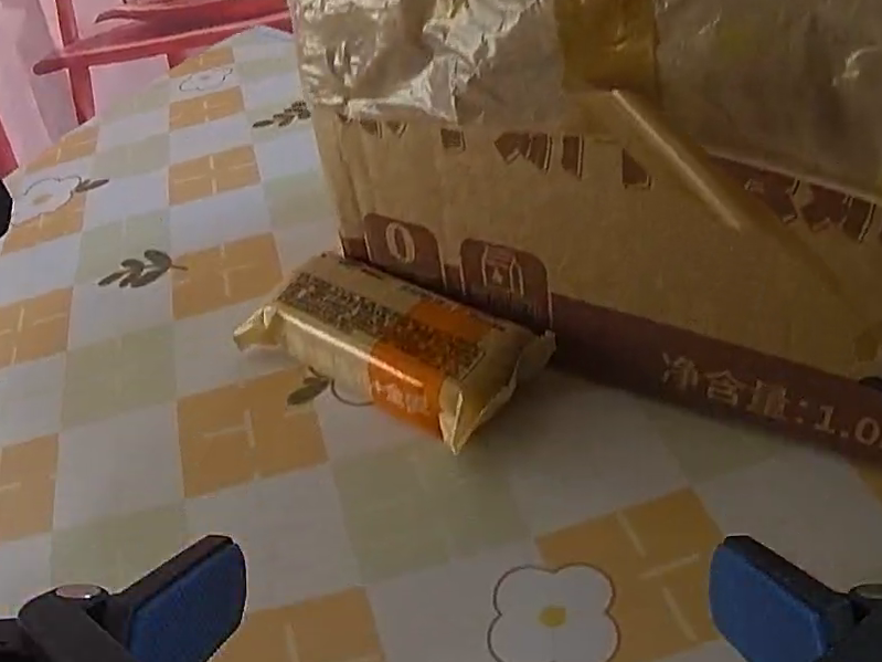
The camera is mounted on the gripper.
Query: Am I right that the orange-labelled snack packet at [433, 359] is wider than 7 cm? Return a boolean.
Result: false
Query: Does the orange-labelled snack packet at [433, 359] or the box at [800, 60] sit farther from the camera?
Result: the orange-labelled snack packet
